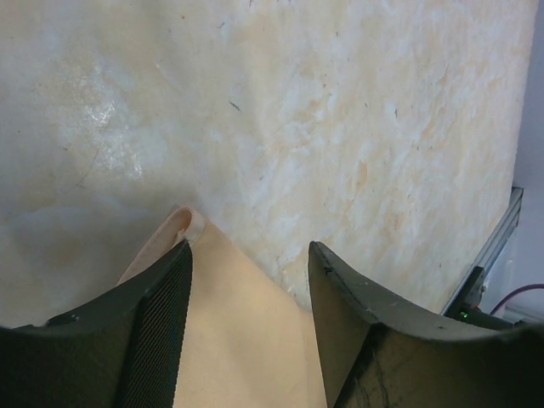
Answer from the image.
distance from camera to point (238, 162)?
Approximately 17.3 cm.
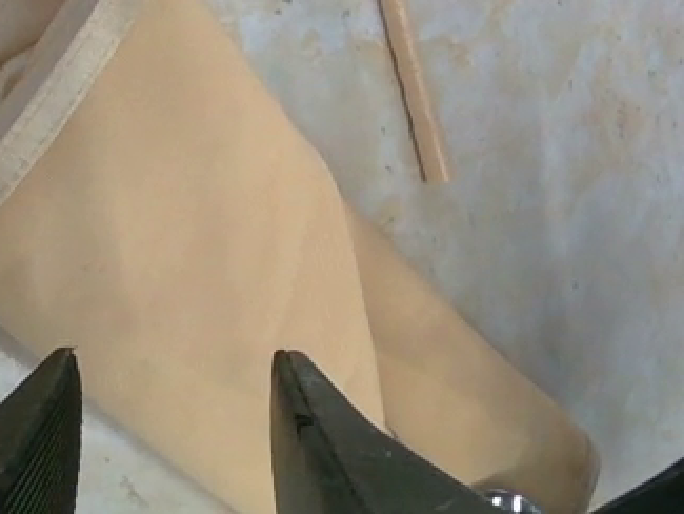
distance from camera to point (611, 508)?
Approximately 30.9 cm.
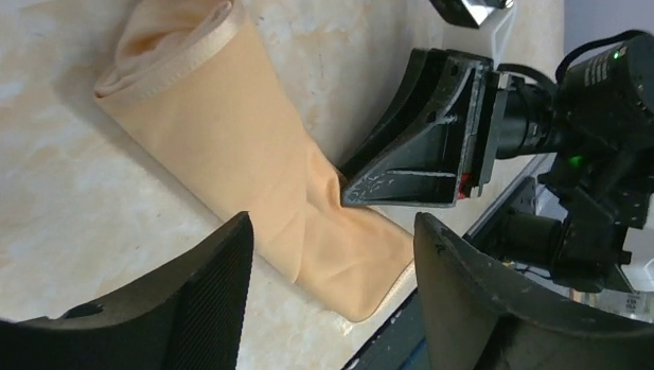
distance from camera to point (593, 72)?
Approximately 29.7 cm.
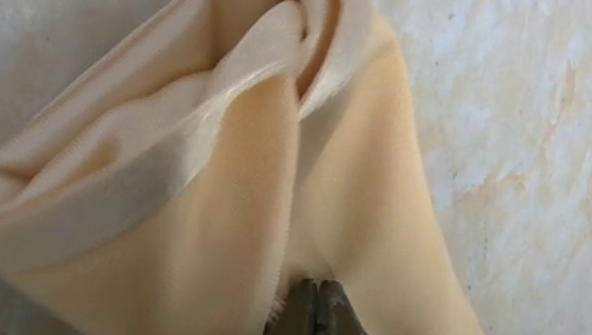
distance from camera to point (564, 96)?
Approximately 25.6 cm.
